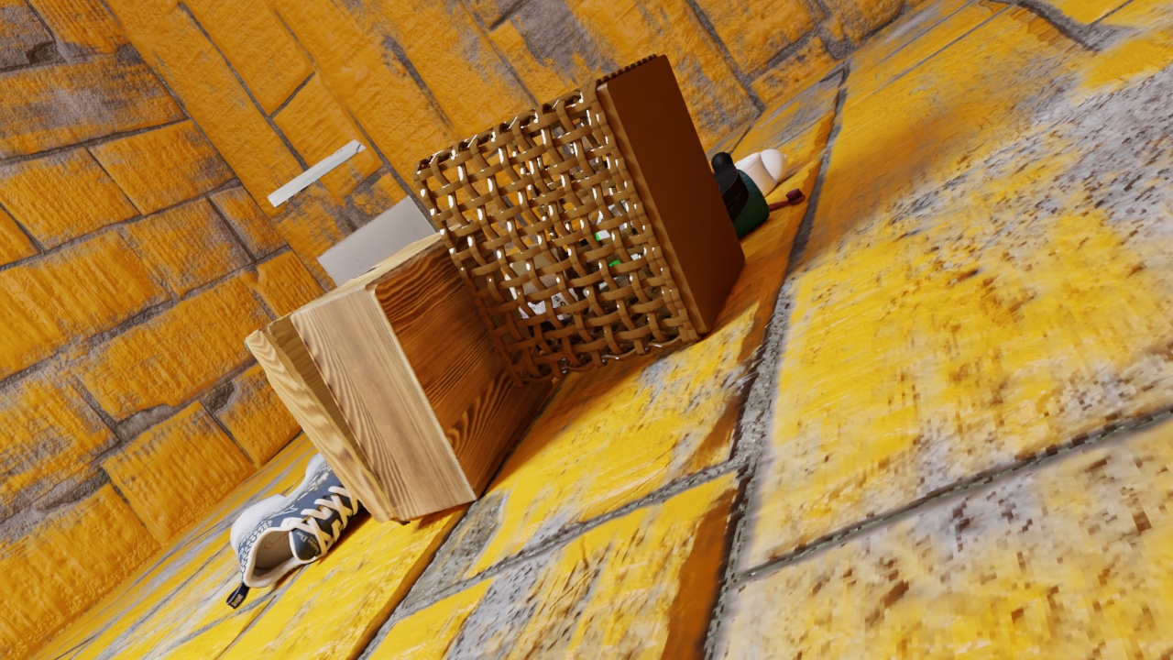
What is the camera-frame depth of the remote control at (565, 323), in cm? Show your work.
Edge pixels: (528, 329), (602, 330)
Physical size across the line of sight ≈ 9.3 cm
Size in the image = √((602 − 528)² + (330 − 329)²) = 74 px
Focal length ≈ 840 px
Distance from the camera = focal length × physical size / size in the image = 840 × 9.3 / 74 = 105.6 cm
